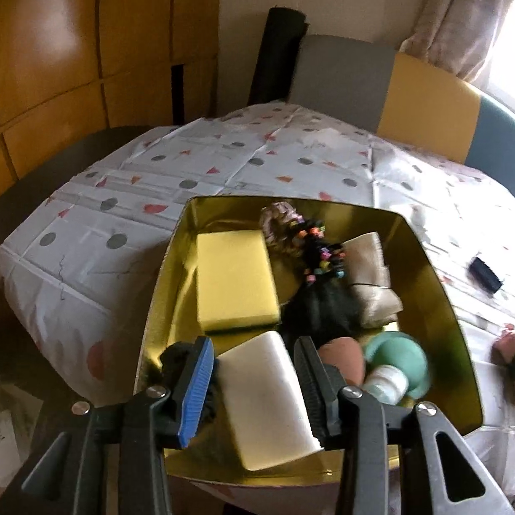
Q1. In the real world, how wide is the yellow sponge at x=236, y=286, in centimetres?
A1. 6.9 cm

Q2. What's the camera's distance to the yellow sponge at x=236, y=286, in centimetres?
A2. 23.3 cm

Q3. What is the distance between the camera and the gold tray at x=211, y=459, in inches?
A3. 6.4 in

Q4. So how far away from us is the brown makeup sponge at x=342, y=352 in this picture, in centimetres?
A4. 18.7 cm

